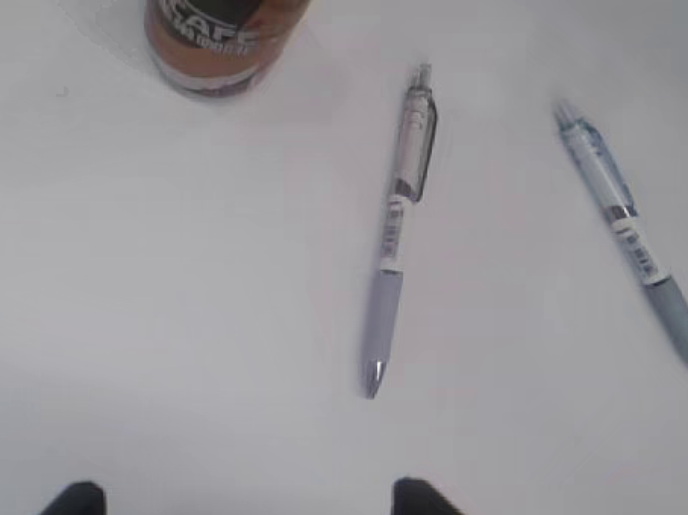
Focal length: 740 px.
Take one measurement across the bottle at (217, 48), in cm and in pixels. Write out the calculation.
Physical size ≈ 4.9 cm
Endpoints: (152, 48), (282, 48)
Size in the image = 282 - 152 = 130 px
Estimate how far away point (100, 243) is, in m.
0.287
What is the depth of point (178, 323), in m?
0.292
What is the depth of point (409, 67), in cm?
31.9
